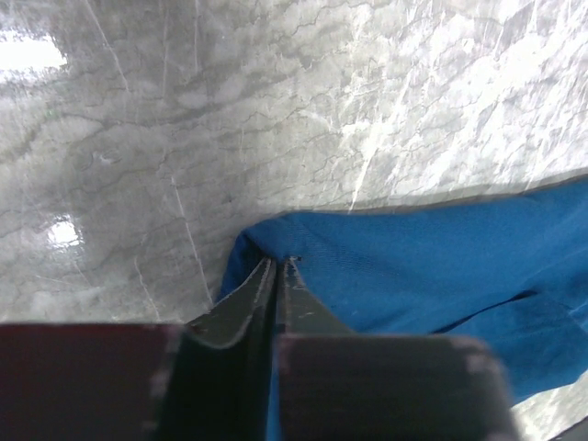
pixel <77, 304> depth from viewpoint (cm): 13.6
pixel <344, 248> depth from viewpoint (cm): 16.8
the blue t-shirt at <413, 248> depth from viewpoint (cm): 18.1
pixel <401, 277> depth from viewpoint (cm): 18.6
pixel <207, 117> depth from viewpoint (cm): 12.9
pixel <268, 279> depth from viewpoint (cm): 11.5
